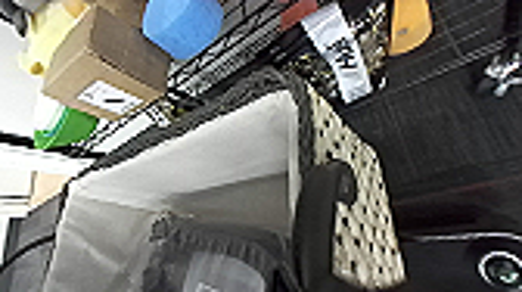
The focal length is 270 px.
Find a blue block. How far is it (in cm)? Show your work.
Pixel: (181, 23)
Edge pixels: (144, 29), (219, 29)
Apparent size = 219 - 144 = 75 px
Actual size ~ 11.2 cm
Distance from the camera = focal length * actual size / apparent size = 270 * 11.2 / 75 = 40.3 cm
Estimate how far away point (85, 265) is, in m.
0.371
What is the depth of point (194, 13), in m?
0.383
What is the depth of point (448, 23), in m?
0.669
